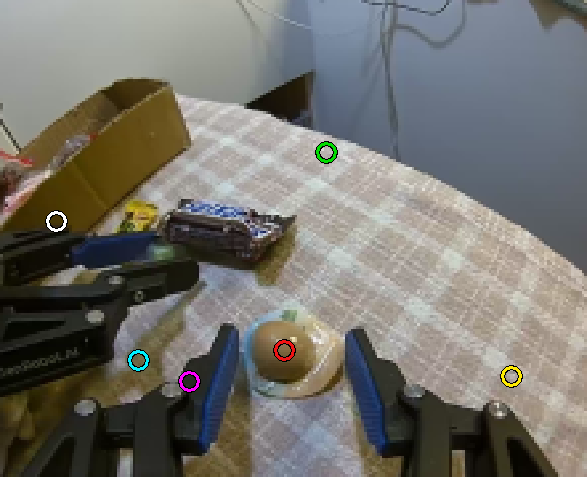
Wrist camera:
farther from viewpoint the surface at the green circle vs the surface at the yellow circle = surface at the green circle
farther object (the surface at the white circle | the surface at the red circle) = surface at the white circle
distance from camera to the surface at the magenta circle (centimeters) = 7.6
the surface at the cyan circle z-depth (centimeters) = 13.5
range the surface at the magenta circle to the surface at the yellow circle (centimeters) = 14.1
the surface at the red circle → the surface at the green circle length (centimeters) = 15.2
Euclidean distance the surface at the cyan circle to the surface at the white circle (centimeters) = 12.6
